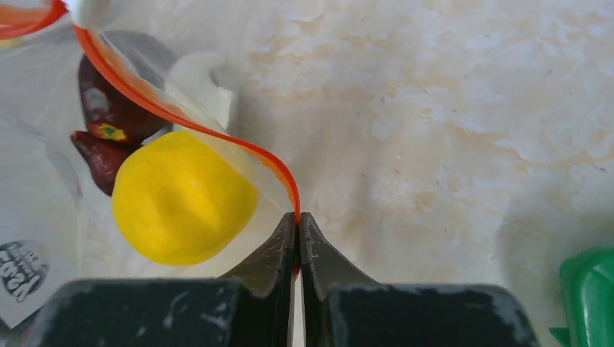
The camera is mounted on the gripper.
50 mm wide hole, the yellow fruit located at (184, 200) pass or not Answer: no
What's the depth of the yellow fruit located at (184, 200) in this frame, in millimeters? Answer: approximately 160 mm
